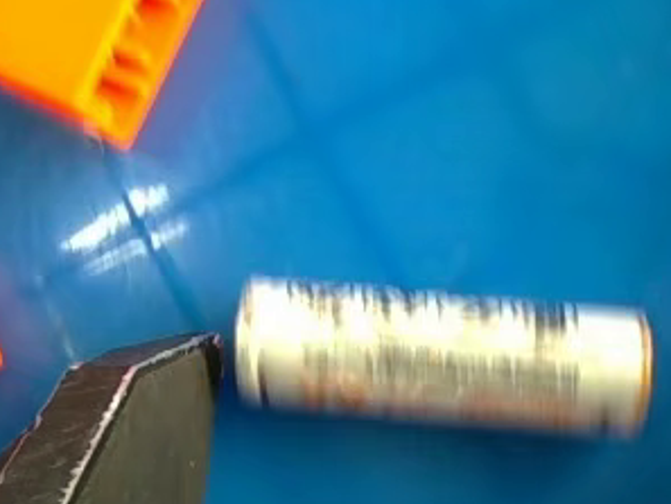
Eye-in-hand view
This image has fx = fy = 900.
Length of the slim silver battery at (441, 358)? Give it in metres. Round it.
0.05

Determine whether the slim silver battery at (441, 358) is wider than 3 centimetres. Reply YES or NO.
NO.

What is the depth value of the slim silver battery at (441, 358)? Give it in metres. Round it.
0.10

